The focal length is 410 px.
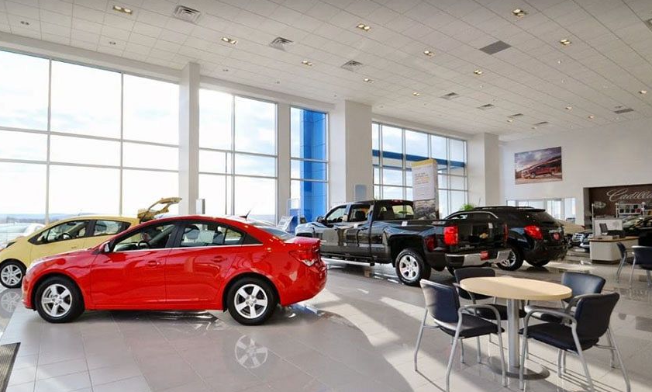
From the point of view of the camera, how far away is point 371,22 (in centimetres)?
908

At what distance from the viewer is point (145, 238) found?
15.8 feet

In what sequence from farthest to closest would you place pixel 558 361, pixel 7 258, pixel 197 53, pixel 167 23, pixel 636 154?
pixel 636 154 > pixel 197 53 > pixel 167 23 > pixel 7 258 > pixel 558 361

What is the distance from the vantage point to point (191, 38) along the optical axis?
9687 millimetres

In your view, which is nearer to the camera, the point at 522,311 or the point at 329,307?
the point at 522,311

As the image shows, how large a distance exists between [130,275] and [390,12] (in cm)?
727

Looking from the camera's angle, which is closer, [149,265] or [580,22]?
[149,265]

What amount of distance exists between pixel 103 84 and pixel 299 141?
23.4ft

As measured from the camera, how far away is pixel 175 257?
15.0 ft

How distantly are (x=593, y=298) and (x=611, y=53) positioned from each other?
11.0 meters

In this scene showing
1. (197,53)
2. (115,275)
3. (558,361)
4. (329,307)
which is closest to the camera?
(558,361)

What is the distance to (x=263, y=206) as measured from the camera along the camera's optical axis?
14.6 m

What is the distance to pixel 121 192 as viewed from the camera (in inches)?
443

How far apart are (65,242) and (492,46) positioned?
10.7 m

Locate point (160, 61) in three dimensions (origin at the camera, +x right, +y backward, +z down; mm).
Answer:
(-4696, -11128, -3790)

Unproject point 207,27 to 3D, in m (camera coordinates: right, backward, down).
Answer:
(-2.75, -9.13, -3.88)

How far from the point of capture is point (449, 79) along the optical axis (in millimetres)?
13163

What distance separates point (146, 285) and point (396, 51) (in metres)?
8.83

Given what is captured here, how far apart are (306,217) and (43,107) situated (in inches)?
367

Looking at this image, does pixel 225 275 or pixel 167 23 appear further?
pixel 167 23

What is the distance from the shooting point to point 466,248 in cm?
683

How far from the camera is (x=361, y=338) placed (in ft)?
14.2

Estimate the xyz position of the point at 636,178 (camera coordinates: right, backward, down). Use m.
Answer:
(14.44, -19.82, -0.81)
